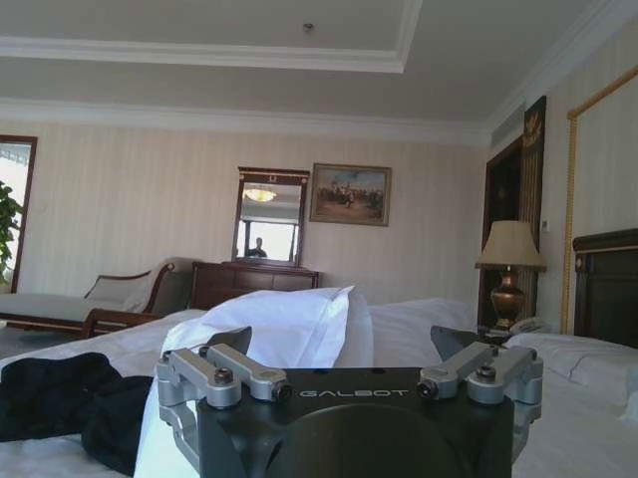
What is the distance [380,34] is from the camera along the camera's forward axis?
2764 mm

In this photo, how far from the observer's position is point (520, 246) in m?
2.461

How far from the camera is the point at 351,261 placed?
12.820ft

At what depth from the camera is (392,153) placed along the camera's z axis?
3956 millimetres

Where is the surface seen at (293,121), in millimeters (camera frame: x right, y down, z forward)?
(-270, -1252, 4053)

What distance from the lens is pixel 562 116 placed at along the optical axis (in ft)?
8.111

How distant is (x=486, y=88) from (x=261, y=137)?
2.160 m

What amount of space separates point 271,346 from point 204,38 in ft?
10.227

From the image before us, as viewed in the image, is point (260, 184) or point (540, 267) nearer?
point (540, 267)

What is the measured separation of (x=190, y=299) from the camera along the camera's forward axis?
3.543m

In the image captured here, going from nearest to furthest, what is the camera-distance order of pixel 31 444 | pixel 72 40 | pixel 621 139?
pixel 31 444, pixel 621 139, pixel 72 40

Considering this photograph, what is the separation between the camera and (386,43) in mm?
2867

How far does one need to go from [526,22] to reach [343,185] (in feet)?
6.709

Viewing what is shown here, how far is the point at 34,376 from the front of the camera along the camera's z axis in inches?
23.24

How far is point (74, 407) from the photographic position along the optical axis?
1.992 feet

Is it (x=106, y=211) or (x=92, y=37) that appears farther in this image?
(x=106, y=211)

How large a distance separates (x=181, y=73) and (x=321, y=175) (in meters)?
1.556

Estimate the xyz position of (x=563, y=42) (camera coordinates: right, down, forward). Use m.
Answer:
(1.534, -1.264, 2.450)

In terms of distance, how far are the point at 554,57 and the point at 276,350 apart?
2968 mm

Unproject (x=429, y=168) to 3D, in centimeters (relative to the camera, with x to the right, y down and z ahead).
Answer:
(109.1, -74.4, 391.8)

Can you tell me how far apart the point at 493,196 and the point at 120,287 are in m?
3.759

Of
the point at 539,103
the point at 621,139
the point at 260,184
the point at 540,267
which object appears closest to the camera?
the point at 621,139

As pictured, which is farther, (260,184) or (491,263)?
(260,184)
